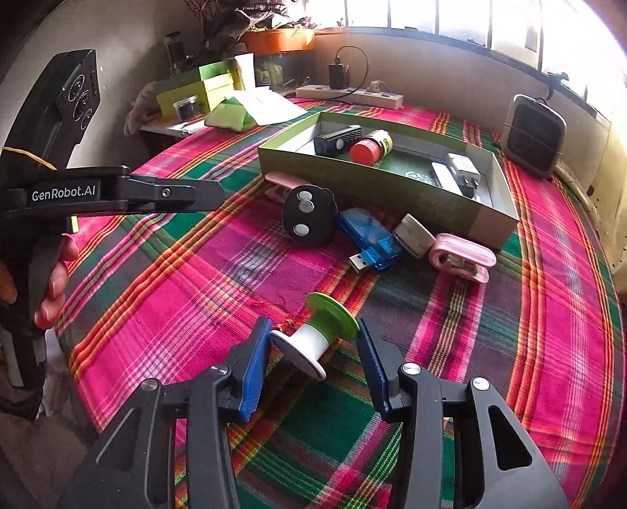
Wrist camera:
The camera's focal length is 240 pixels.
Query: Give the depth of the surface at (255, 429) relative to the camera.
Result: 10 centimetres
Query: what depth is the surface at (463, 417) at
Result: 6 centimetres
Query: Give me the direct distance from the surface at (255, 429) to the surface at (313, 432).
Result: 3 centimetres
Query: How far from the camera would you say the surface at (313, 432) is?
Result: 10 centimetres
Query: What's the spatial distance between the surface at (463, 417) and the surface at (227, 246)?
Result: 18 centimetres
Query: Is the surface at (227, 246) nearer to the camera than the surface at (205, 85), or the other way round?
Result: the surface at (227, 246)
